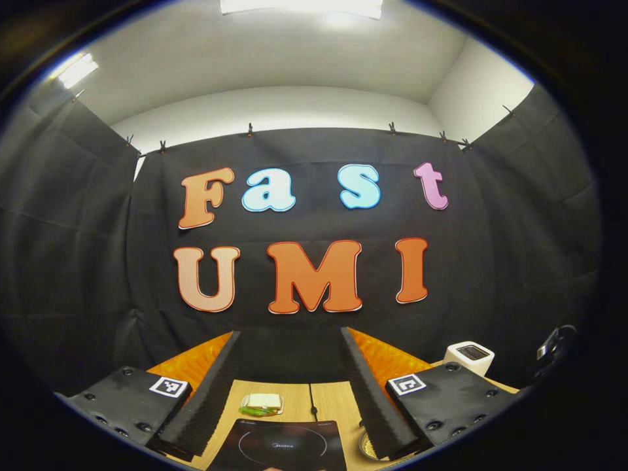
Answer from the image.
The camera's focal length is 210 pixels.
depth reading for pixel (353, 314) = 71.1 cm.
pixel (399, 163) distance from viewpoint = 87.4 cm.
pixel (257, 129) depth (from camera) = 99.0 cm.
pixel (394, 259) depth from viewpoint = 75.5 cm.
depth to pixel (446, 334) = 67.5 cm.
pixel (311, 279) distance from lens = 72.7 cm.
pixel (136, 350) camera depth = 50.0 cm.
